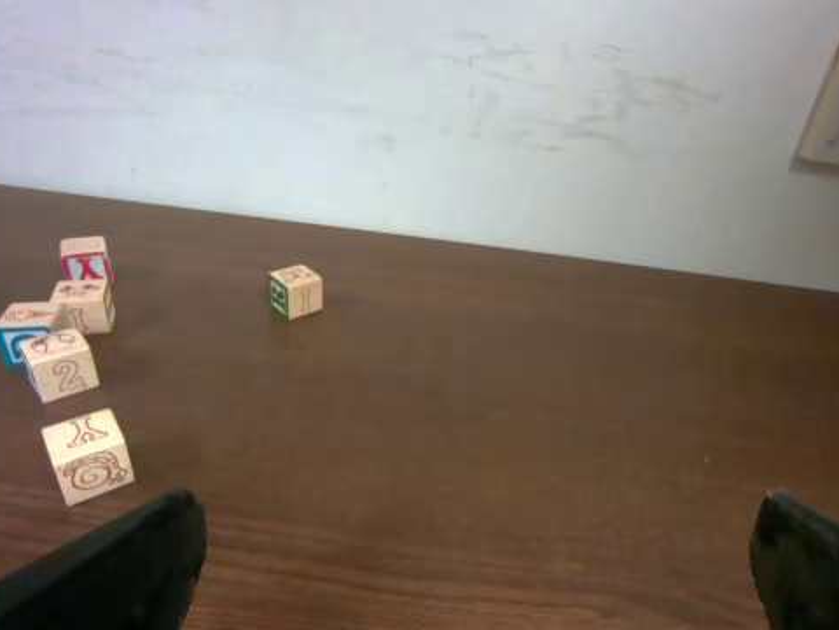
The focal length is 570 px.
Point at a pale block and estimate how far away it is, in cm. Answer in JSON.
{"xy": [63, 375], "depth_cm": 33.5}
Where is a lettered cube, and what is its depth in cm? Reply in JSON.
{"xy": [86, 447], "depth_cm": 27.3}
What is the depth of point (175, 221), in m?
0.58
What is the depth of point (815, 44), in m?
0.52
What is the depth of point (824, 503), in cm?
35.0
